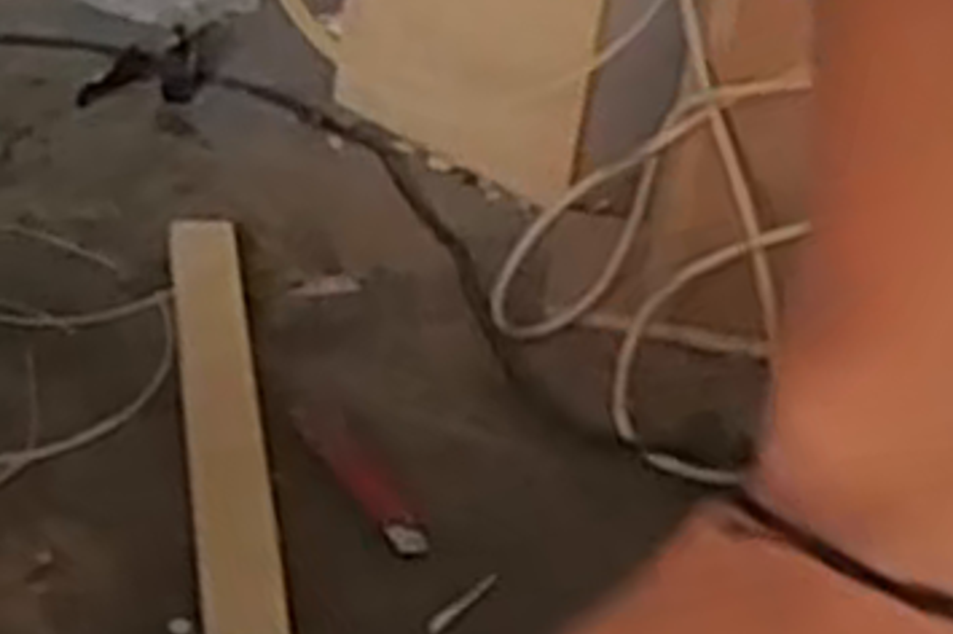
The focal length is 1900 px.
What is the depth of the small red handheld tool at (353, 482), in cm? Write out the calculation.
Edges: (303, 405), (426, 557)
Real size across the line of sight ≈ 13.6 cm
Size in pixels = √((426 - 303)² + (557 - 405)²) = 196 px
Depth = focal length · real size / size in pixels = 1900 · 13.6 / 196 = 131.8 cm
